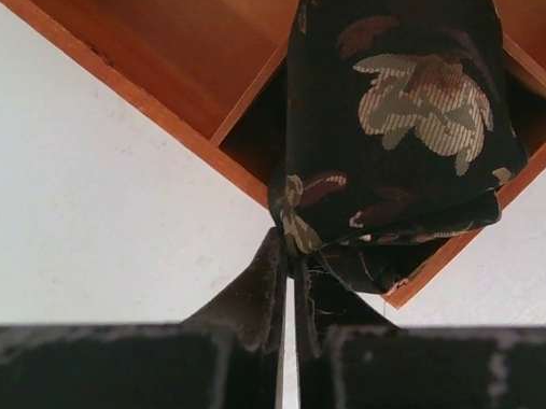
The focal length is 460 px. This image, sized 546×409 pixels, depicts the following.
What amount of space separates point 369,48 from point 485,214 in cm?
4.9

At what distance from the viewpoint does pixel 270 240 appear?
0.132 metres

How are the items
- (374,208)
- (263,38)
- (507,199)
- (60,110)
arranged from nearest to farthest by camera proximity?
1. (374,208)
2. (507,199)
3. (263,38)
4. (60,110)

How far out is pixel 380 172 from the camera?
104mm

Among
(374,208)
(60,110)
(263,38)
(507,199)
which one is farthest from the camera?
(60,110)

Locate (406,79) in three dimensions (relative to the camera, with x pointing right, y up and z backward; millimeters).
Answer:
(31, 29, -106)

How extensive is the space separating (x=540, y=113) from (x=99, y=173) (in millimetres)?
182

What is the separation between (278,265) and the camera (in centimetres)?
11.1

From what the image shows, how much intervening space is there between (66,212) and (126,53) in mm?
89

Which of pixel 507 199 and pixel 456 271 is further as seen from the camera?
pixel 456 271

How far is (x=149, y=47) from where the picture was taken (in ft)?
0.628

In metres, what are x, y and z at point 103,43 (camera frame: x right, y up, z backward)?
(-0.059, 0.057, -0.164)

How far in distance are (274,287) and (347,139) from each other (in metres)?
0.038

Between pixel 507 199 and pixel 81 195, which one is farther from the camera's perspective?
pixel 81 195

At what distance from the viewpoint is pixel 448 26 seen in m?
0.108

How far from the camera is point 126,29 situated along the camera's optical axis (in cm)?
19.0

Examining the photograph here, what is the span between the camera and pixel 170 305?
9.20 inches

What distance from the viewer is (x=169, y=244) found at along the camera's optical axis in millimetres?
223

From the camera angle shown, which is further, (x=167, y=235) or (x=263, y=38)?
(x=167, y=235)

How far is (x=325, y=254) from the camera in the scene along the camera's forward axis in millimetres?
117

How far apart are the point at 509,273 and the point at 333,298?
15.3 cm

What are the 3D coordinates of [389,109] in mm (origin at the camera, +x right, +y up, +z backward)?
(27, 22, -105)
